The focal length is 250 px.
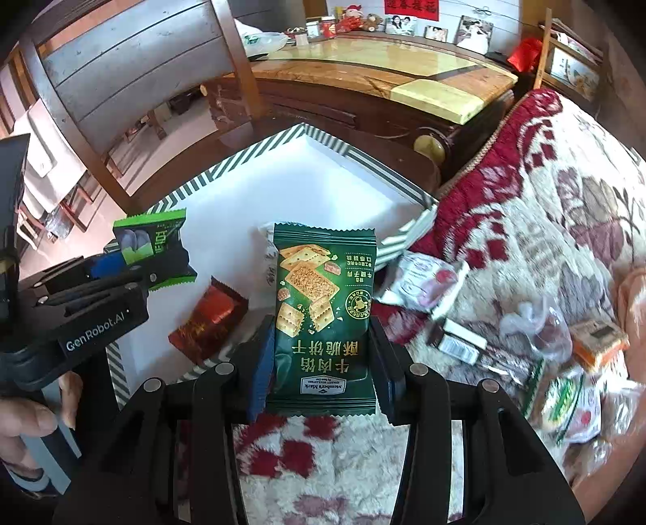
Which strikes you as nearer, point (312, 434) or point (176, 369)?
point (312, 434)

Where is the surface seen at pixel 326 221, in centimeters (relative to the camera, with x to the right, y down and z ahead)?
(0.7, -4.2, 24.3)

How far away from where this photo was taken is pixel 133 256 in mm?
139

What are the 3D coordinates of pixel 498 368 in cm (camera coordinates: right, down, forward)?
(14.2, 8.3, 14.6)

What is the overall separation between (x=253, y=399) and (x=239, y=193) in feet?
0.87

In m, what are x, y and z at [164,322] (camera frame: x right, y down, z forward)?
(-0.153, 0.058, 0.206)

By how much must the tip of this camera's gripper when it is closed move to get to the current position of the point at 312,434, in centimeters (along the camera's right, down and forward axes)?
(-0.7, 9.2, 2.6)

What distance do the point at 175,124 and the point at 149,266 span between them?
2246 millimetres

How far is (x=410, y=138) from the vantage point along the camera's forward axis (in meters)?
0.49

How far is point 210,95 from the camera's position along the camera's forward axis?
1.08 m

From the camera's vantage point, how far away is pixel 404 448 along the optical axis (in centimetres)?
13.8

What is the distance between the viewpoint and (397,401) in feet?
0.22

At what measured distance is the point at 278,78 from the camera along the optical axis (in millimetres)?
607

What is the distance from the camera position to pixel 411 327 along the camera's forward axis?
0.601 feet

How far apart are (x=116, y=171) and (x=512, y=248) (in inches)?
85.46

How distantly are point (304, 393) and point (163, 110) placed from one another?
2.62 meters

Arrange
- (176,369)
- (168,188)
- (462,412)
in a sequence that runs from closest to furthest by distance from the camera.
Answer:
(462,412) → (176,369) → (168,188)

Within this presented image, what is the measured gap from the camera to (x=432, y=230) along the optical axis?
0.794 feet

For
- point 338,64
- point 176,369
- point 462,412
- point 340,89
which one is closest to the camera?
point 462,412

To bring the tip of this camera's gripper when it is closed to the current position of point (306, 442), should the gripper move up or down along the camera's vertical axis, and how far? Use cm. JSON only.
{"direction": "down", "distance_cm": 9.8}

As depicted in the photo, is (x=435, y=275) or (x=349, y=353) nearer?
(x=349, y=353)

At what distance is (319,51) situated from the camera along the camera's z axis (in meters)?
0.72

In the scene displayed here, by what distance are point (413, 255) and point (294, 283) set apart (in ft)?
0.44

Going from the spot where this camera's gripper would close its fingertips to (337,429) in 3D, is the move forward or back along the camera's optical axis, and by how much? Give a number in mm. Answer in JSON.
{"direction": "forward", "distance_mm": 26}

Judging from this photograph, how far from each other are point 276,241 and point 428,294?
0.408 ft

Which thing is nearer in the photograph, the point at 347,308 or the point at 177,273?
the point at 347,308

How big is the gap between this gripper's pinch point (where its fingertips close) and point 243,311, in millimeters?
84
